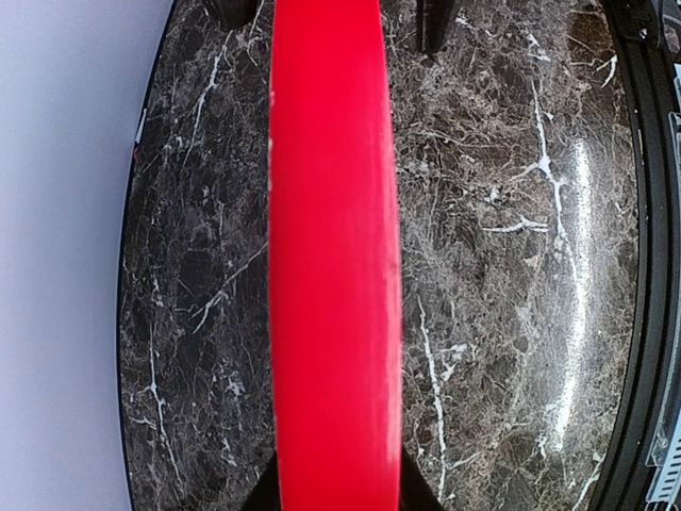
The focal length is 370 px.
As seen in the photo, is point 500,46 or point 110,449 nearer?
point 500,46

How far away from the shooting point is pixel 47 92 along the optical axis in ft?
1.261

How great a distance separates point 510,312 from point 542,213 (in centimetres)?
10.7

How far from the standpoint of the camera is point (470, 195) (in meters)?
0.358

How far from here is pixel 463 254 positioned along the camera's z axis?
1.174 feet

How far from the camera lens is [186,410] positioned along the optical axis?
470mm

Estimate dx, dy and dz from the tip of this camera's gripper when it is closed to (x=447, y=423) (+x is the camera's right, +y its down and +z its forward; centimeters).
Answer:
(12.2, 12.4, 25.8)

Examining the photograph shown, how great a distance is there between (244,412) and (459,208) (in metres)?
0.360

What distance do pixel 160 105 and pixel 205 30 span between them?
0.494ft

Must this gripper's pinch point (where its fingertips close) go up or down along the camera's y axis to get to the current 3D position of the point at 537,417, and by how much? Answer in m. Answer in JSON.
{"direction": "down", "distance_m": 0.115}

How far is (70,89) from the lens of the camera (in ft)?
1.383

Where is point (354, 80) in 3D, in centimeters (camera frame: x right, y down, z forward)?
(0.4, -3.3, 6.4)

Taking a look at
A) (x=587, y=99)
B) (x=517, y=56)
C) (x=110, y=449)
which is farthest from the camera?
(x=110, y=449)

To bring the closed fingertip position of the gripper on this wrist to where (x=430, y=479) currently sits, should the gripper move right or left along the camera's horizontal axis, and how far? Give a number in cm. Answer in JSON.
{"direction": "right", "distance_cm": 1.9}

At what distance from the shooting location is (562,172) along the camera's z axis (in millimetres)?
323

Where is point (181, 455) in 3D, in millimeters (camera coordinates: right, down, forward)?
(-231, 305, 473)

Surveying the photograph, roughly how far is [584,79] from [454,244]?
0.834ft

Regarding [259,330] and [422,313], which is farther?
[259,330]

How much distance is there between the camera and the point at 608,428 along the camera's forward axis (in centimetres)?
28.5

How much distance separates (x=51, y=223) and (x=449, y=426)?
591 mm

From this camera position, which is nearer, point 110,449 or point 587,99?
point 587,99

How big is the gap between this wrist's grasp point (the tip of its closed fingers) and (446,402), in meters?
0.303

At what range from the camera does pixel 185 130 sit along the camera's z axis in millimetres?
500

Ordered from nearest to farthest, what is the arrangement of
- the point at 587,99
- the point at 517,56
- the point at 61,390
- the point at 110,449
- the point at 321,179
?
the point at 321,179 → the point at 587,99 → the point at 517,56 → the point at 61,390 → the point at 110,449

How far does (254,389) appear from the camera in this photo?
0.433 metres

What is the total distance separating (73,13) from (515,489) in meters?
0.895

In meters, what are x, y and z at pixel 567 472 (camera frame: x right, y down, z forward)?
(0.261, 0.238, 0.296)
